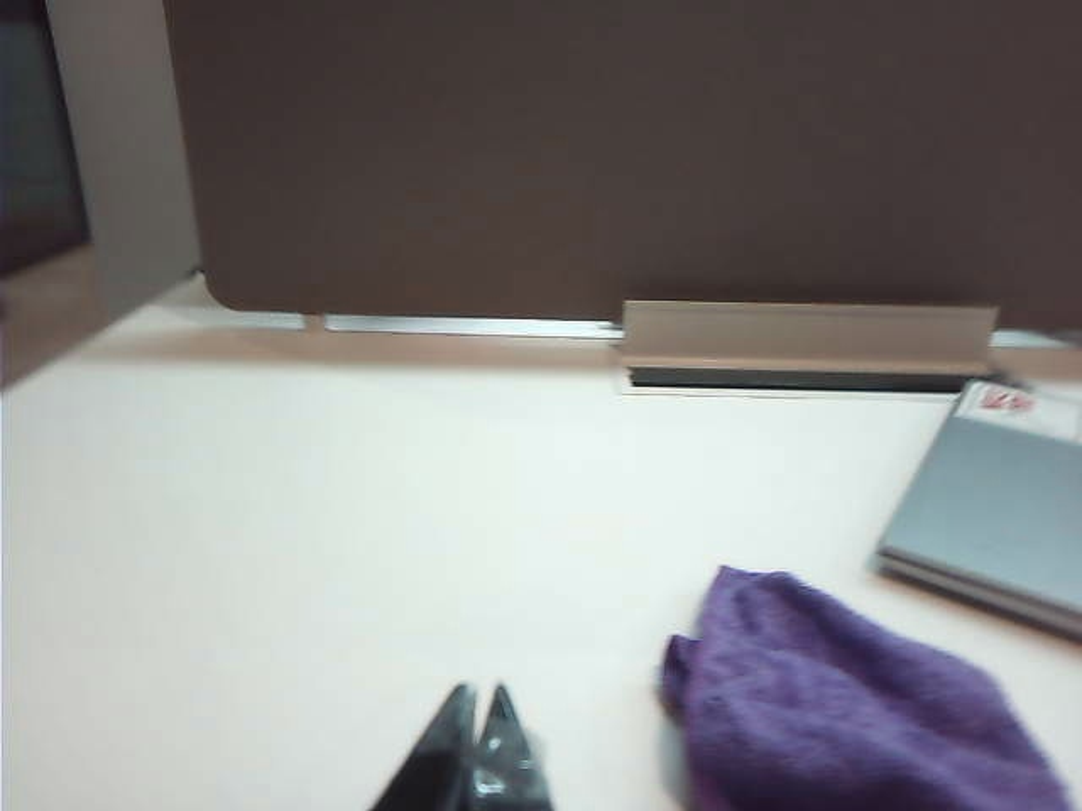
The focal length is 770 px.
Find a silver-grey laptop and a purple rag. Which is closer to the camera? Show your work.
Silver-grey laptop: pixel (986, 527), depth ~ 44.6 cm
Purple rag: pixel (808, 708), depth ~ 30.0 cm
Compare the depths: 30.0 < 44.6
Closer: purple rag
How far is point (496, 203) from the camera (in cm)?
73.5
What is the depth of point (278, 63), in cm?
67.6
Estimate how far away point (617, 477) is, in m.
0.529
